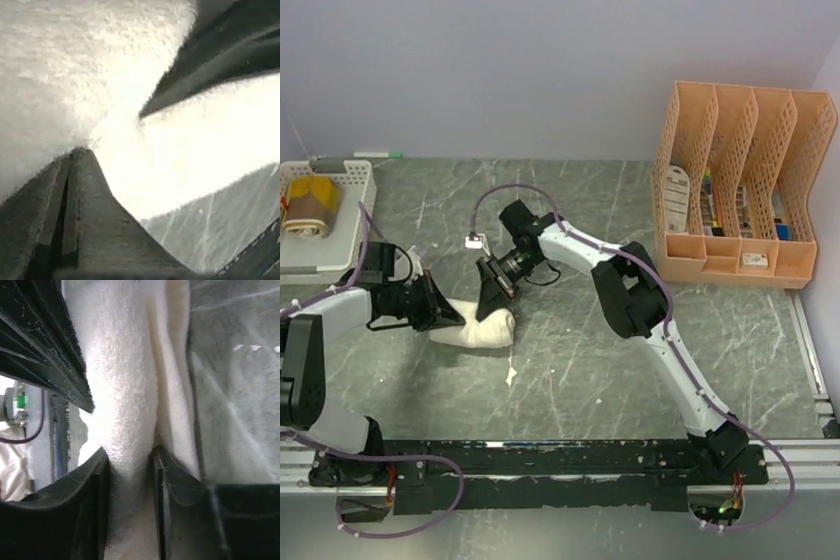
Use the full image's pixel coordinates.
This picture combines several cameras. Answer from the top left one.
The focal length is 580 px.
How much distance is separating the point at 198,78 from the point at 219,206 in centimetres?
23.0

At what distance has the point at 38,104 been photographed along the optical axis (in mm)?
125

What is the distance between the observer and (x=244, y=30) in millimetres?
142

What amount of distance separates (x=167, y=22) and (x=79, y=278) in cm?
11.9

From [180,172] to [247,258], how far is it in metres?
0.33

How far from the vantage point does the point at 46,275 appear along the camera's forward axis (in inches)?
2.90

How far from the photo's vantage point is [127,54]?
140 mm

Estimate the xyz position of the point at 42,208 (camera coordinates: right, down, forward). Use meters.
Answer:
(-0.017, 0.012, 0.099)

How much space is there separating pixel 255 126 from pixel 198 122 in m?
0.02

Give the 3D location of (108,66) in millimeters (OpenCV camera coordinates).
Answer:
(-8, -18, 137)

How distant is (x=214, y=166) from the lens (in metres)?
0.17

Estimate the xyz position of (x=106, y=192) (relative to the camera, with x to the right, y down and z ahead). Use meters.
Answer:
(-0.007, 0.010, 0.109)

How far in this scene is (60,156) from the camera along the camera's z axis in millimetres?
130

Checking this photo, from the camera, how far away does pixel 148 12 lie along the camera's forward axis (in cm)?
14.6

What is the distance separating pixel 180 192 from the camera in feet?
0.57

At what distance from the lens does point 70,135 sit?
0.431 ft
